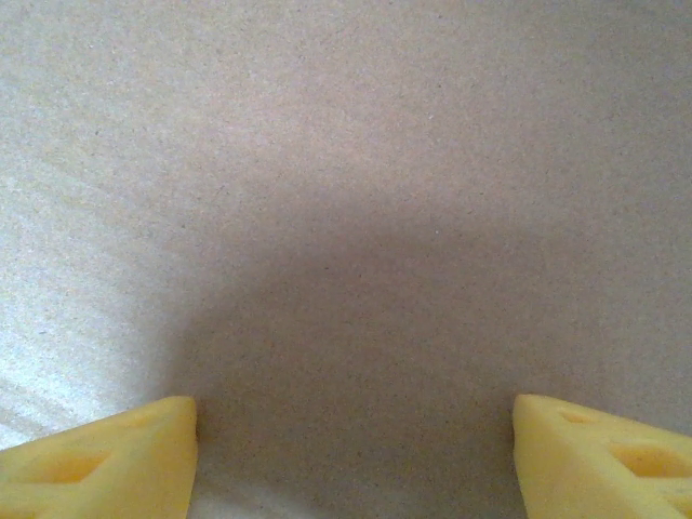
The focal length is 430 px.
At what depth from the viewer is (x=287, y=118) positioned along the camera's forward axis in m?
0.098

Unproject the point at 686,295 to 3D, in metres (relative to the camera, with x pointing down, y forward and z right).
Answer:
(0.007, 0.094, 0.076)

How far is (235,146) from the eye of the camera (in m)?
0.098

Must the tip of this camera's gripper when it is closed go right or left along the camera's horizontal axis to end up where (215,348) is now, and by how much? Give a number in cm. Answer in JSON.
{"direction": "left", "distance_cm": 3.1}

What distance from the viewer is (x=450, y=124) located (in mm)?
97

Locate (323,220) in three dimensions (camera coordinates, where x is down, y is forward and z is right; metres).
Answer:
(-0.010, 0.097, -0.005)

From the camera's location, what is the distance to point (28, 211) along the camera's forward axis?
9.8cm

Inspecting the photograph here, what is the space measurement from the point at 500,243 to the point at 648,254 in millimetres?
33

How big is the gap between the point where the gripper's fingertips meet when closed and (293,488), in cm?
2.1

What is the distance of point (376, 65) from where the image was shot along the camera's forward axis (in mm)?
98

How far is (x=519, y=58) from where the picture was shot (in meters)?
0.097

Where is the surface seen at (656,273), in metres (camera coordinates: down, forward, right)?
(0.002, 0.095, 0.070)

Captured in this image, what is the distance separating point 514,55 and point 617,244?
4.9 cm

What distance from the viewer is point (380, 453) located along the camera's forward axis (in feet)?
0.310

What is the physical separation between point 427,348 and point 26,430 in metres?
0.093

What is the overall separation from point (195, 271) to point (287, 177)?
3.0cm

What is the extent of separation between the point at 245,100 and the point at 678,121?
99 mm

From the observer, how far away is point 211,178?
9.8 cm

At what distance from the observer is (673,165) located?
3.76 inches

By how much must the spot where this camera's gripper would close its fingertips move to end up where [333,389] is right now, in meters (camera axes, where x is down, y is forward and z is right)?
(-0.006, 0.002, -0.005)
